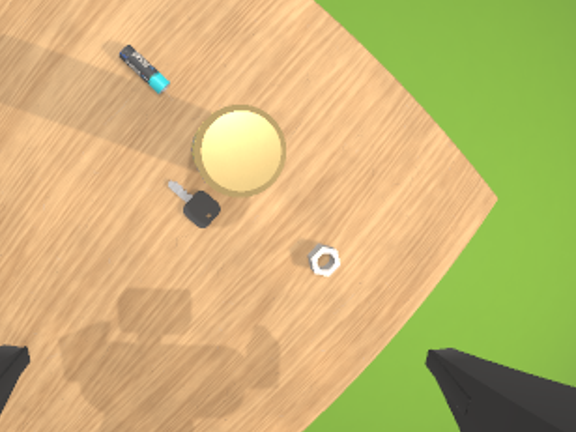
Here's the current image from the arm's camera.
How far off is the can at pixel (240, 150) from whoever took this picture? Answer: 22.8cm
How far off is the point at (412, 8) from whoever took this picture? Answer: 111.3cm
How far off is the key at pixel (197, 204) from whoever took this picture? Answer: 35.6cm
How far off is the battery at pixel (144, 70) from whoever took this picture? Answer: 31.6cm
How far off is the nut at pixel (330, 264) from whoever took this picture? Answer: 39.2cm
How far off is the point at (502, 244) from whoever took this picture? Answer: 132.6cm
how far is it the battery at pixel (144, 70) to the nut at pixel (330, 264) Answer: 24.1cm
